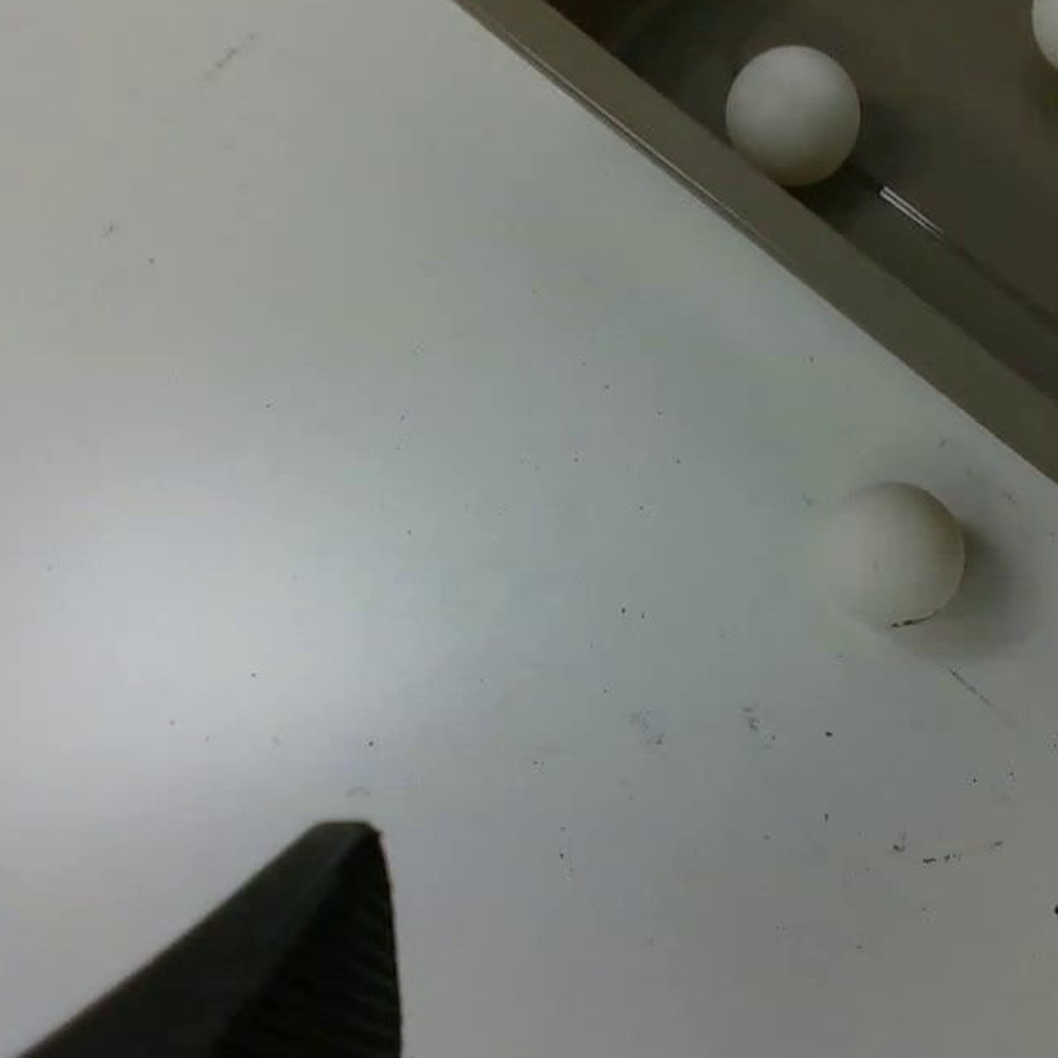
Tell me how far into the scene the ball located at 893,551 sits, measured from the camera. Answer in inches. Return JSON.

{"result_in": 16.1}

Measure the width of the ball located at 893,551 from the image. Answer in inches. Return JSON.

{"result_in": 1.6}

